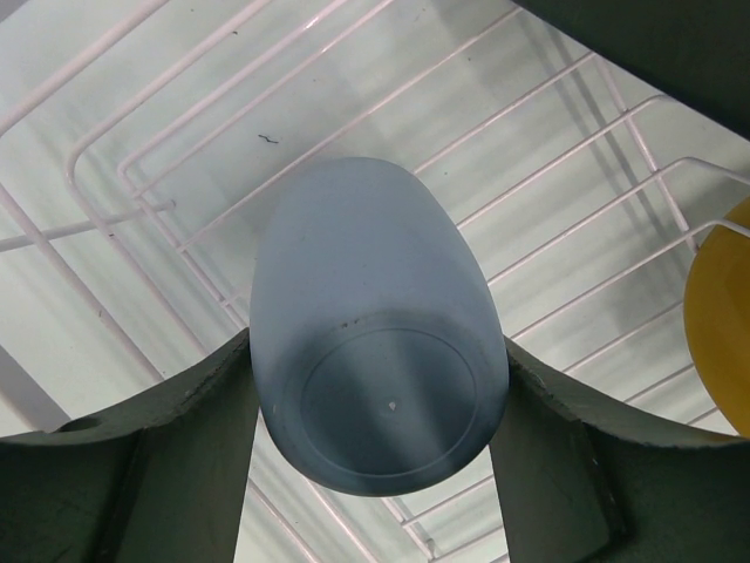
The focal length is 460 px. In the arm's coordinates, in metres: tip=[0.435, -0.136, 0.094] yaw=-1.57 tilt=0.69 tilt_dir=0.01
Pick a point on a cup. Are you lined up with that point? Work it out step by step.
Cup: pixel (377, 353)
Where the gripper would land if lowered vertically: (367, 340)
Error right in the image: about 0.003 m
Error up in the image: about 0.014 m, after correcting for the viewing angle (in raw pixels, the point is below the landing spot)
Image right, in the arm's axes = (cos(yaw), sin(yaw)) = (cos(-1.57), sin(-1.57)) = (0.001, -1.000)
Image up, in the arm's axes = (-sin(yaw), cos(yaw)) = (1.000, 0.001)
Move = error right * image right + error up * image up = 0.003 * (0.001, -1.000) + 0.014 * (1.000, 0.001) = (0.014, -0.003) m
Target = tip + move = (0.435, -0.136) + (0.014, -0.003) = (0.449, -0.139) m
Distance to move = sqrt(0.014^2 + (-0.003)^2) = 0.014 m
Lined up (within 0.02 m)? 0.014 < 0.02, so yes
